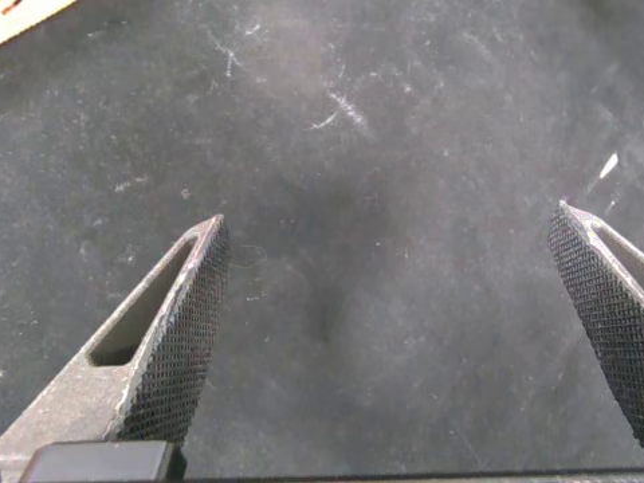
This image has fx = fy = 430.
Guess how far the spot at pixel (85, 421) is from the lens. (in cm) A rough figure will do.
Roughly 7 cm from the viewpoint.

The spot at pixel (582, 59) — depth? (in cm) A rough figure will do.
It's roughly 27 cm from the lens.

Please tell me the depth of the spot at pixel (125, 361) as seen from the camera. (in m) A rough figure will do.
0.08 m.

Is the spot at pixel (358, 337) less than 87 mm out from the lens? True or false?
False.

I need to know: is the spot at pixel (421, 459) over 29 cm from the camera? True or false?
False.

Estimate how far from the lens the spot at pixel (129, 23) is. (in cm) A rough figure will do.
Estimated at 22 cm.

